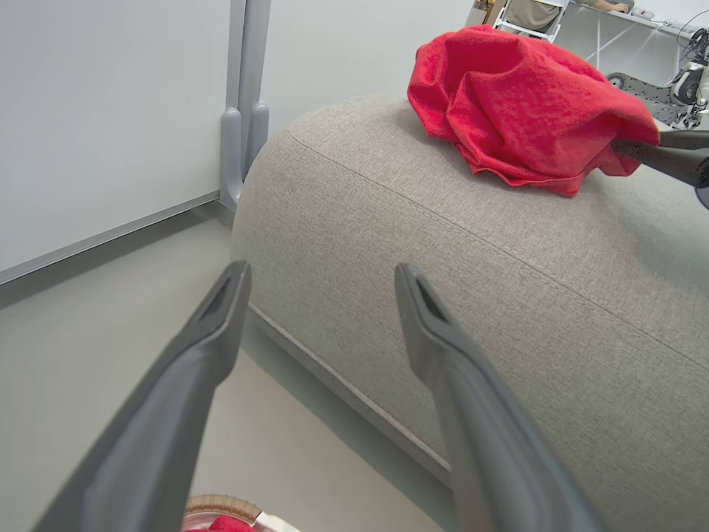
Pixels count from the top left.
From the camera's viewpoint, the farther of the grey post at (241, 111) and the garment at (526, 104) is the grey post.
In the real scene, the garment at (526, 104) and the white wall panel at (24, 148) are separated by 514 millimeters, point to point.
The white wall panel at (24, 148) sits 360 millimeters from the camera.
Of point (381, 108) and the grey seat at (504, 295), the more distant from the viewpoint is point (381, 108).
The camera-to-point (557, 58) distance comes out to 344 millimeters.
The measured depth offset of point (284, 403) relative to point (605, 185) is 121 millimeters.
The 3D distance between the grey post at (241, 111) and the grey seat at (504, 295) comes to 550 millimeters.
